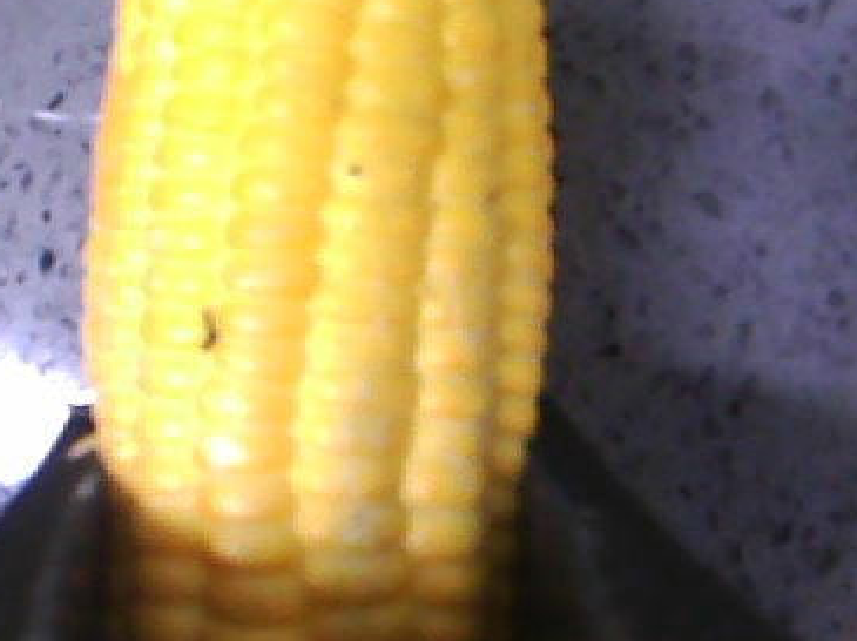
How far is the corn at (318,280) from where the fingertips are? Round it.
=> Something like 3 cm.
